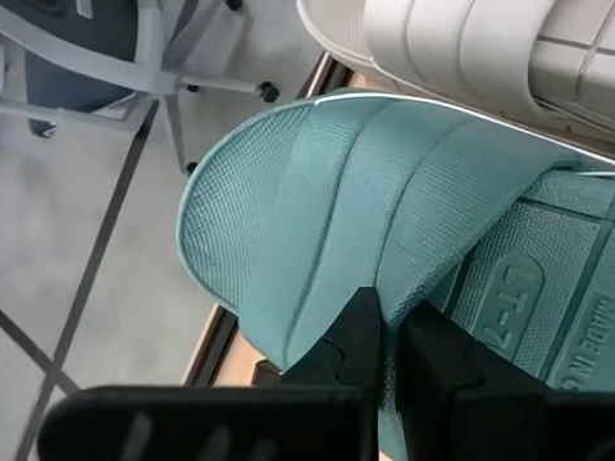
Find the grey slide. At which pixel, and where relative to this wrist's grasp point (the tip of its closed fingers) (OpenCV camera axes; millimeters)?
[537,50], offset (54, -79, 20)

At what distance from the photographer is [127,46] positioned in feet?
3.58

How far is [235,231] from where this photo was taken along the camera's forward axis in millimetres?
137

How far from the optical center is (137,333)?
1.60 m

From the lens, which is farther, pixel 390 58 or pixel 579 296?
pixel 390 58

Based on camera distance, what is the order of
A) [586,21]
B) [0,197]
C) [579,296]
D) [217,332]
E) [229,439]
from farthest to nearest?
[0,197], [217,332], [586,21], [579,296], [229,439]

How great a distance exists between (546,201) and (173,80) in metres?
1.24

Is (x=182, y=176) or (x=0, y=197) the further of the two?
(x=0, y=197)

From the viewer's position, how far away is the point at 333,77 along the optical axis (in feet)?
1.24

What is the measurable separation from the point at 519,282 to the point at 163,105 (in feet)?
5.07

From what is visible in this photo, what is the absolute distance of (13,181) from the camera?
82.39 inches

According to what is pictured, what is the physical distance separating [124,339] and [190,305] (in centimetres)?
35.0

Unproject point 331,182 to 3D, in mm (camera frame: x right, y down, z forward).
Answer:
(7, -13, 116)

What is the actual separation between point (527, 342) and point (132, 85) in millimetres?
1186

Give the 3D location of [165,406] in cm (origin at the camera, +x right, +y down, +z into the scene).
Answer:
(-1.2, 1.5, 3.5)

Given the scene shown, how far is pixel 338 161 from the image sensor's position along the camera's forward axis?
4.56 inches

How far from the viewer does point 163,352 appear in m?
1.54

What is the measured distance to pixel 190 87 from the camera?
158.4 cm
